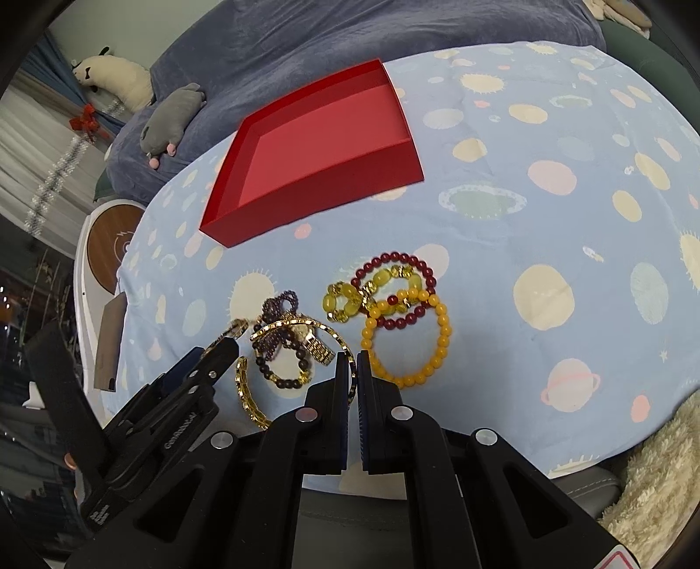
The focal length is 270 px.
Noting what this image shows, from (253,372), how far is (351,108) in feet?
1.161

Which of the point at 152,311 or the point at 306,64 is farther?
the point at 306,64

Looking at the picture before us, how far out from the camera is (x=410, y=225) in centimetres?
21.1

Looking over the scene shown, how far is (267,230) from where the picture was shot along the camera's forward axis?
0.277 m

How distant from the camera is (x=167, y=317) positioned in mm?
316

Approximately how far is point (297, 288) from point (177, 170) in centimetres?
109.6

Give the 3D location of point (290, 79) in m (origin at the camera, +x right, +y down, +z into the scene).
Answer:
(-0.203, -0.713, 0.671)

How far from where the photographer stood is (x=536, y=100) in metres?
0.202

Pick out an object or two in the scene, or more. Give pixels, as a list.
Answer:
- yellow stone bracelet (346, 302)
- tangled purple bead bracelet (280, 304)
- dark red bead bracelet (394, 258)
- amber bead bracelet (407, 346)

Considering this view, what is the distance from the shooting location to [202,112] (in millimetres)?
879

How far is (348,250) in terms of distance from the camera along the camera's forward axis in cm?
22.6

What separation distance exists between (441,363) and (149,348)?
388 mm

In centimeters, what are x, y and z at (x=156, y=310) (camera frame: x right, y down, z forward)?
(-29.8, 2.4, 33.8)

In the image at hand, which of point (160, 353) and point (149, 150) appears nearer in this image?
point (160, 353)

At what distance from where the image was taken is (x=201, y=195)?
408 millimetres

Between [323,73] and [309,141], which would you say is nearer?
[309,141]

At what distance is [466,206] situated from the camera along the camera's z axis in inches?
7.70

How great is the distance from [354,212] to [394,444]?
207 millimetres
